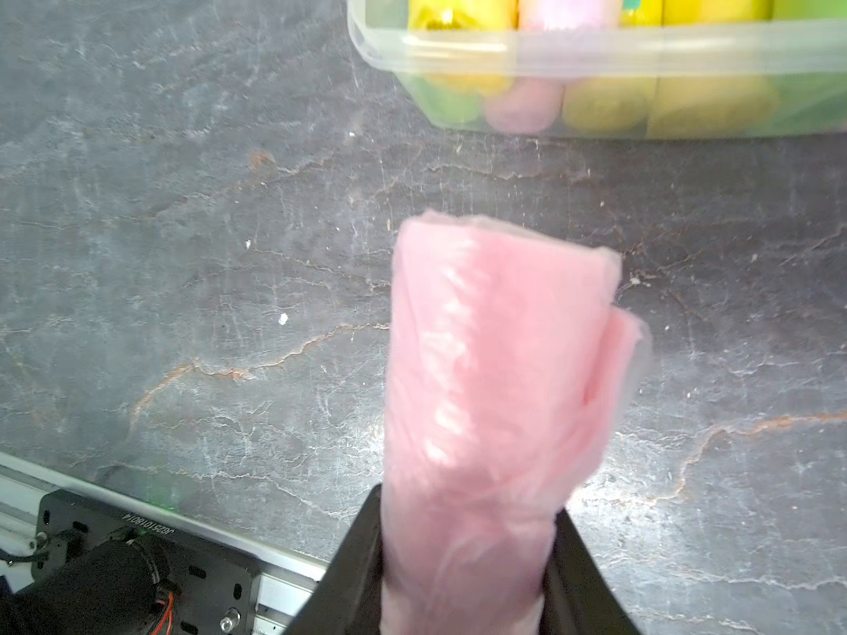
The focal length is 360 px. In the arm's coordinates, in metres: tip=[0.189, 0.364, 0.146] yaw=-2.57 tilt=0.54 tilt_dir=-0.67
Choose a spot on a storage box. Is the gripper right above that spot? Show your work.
Storage box: at (671, 43)
Where the gripper would land: (499, 402)
Error right in the picture ~ 0.070 m
Error up in the picture ~ 0.144 m
Picture right, in the arm's axes = (cos(yaw), sin(yaw)) = (cos(-2.57), sin(-2.57)) = (-0.841, -0.541)
Picture up, in the arm's axes = (-sin(yaw), cos(yaw)) = (0.541, -0.841)
Move = error right * picture right + error up * picture up = 0.070 * (-0.841, -0.541) + 0.144 * (0.541, -0.841) = (0.019, -0.159) m
New position = tip + move = (0.189, 0.364) + (0.019, -0.159) = (0.208, 0.205) m
Length of the move = sqrt(0.019**2 + (-0.159)**2) = 0.160 m
Lined up (within 0.02 m)? 0.160 >= 0.02, so no
